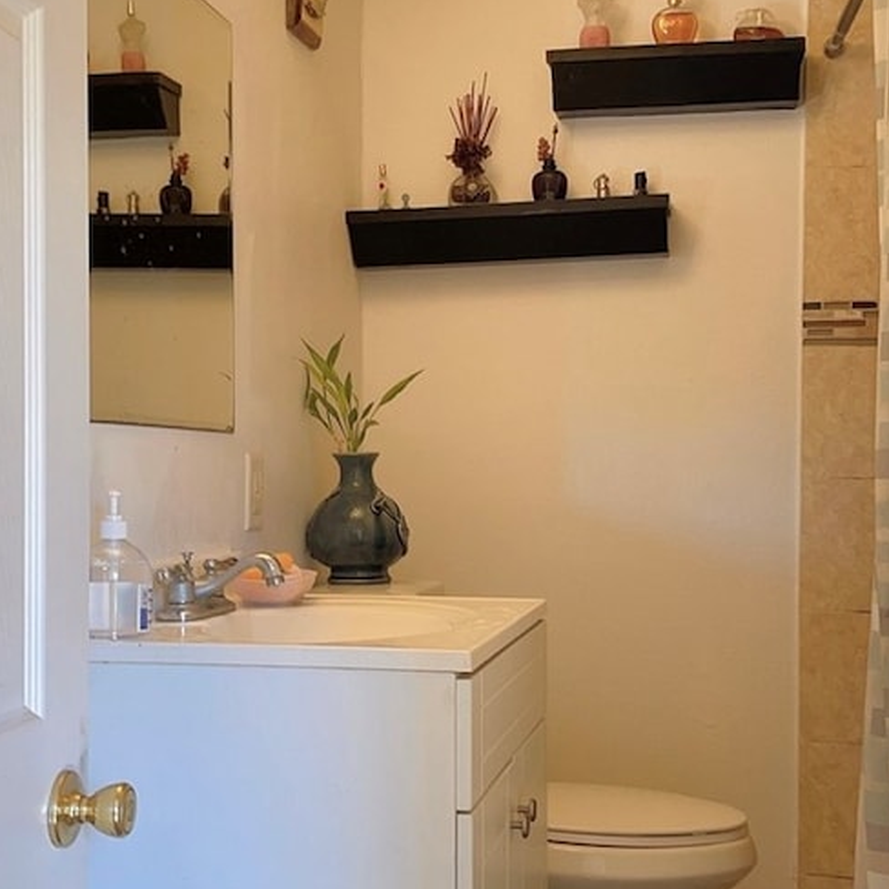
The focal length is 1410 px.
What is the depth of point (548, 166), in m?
2.779
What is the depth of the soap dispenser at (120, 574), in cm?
156.8
